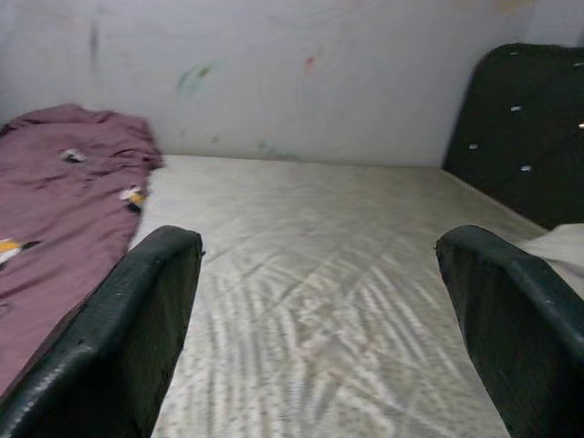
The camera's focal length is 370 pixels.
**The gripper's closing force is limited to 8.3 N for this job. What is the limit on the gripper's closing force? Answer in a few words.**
8.3 N

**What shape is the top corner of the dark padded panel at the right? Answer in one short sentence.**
The top corner of the panel is rounded.

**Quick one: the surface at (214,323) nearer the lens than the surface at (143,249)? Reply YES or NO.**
NO

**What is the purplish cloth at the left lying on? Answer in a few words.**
On the mattress

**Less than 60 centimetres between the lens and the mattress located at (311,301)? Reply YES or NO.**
NO

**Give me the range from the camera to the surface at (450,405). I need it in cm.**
55.8 centimetres or so.

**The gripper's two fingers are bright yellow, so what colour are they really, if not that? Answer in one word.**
Black

